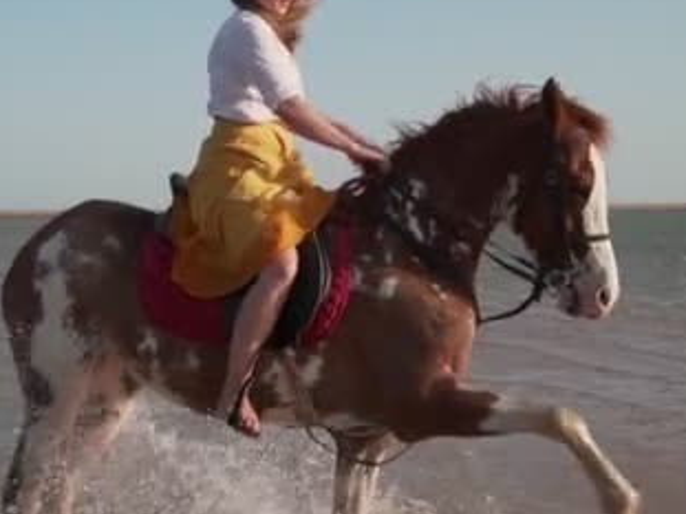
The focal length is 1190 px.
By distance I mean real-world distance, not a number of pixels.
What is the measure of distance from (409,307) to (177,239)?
121cm

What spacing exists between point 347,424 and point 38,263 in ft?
6.39

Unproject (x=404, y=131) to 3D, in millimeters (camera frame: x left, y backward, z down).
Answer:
(-293, -5771, -603)

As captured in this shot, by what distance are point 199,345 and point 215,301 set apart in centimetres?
27

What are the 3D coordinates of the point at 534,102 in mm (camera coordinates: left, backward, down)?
(-854, -5454, -692)

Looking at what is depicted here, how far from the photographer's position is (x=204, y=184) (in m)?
5.52

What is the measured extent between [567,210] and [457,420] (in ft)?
3.28

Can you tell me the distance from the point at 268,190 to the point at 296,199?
15cm

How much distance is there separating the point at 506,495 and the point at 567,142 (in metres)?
4.48

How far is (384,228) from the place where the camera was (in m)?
5.58

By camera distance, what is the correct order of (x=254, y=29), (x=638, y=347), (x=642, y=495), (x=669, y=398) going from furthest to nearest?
1. (x=638, y=347)
2. (x=669, y=398)
3. (x=642, y=495)
4. (x=254, y=29)

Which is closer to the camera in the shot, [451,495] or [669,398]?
[451,495]

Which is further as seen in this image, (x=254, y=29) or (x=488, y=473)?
(x=488, y=473)

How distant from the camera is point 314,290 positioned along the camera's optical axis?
17.5 ft

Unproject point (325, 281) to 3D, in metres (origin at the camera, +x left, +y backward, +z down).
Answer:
(0.08, -5.35, 0.11)

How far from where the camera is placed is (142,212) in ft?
20.7

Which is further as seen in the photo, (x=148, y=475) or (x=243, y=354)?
(x=148, y=475)

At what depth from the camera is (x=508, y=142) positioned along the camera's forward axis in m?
5.40

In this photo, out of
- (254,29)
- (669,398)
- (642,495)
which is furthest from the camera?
(669,398)

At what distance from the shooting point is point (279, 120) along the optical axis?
5.64 m

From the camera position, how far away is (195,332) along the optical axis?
223 inches

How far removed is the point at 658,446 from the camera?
34.2ft

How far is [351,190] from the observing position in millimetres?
5711
